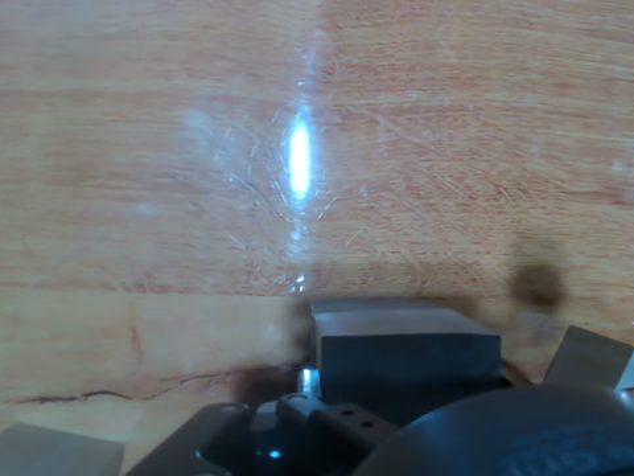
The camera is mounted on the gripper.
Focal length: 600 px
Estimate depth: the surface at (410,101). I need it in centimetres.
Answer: It's roughly 31.2 cm from the lens.
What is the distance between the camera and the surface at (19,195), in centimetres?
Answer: Around 30.5 cm.
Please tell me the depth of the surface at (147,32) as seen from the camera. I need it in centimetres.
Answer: About 30.6 cm from the camera.
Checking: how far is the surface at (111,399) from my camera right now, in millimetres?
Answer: Roughly 309 mm.
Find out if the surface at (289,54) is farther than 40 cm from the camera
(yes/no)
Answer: no
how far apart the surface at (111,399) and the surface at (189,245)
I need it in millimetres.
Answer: Somewhere around 90 mm.
